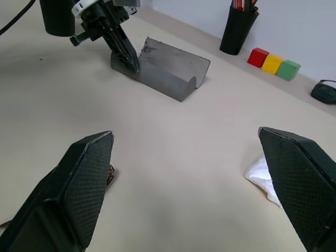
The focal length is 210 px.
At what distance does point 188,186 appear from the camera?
0.206 m

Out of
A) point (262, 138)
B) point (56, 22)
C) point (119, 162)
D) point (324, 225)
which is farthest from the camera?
point (56, 22)

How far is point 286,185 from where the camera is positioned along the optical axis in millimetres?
78

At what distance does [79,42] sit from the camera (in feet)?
1.075

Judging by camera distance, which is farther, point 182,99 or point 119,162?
point 182,99

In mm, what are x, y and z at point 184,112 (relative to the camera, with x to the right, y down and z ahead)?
(29, -17, 312)

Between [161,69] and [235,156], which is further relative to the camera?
[161,69]

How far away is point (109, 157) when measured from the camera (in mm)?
95

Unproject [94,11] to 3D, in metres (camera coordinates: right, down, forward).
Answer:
(-0.103, -0.164, 0.298)

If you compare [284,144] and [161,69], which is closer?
[284,144]

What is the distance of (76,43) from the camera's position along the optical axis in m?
0.328

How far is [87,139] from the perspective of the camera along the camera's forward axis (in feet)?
0.266

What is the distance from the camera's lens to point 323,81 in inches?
22.47

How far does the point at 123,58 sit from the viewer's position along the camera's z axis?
34.6 cm

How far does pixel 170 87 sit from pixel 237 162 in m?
0.159

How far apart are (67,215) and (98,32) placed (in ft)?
1.056

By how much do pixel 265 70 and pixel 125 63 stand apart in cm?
40.6

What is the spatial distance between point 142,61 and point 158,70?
0.111 ft

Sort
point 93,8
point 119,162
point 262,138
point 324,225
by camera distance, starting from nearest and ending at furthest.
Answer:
point 324,225 < point 262,138 < point 119,162 < point 93,8

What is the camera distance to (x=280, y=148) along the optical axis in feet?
0.272

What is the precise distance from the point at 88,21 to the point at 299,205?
1.117ft

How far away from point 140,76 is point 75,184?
0.309 m

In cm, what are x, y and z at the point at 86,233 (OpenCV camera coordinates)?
(-2.7, 3.7, 6.9)
